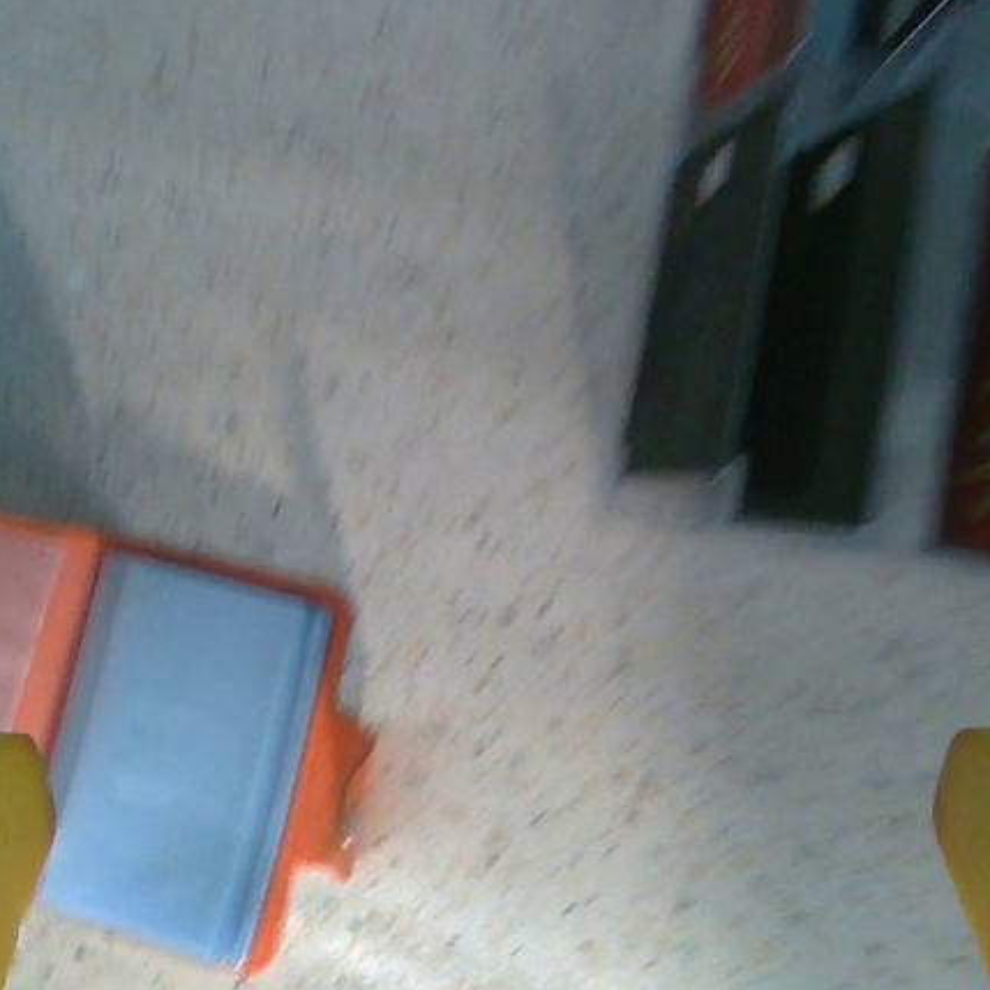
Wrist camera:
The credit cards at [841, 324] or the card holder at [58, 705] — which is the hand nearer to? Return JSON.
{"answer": "credit cards"}

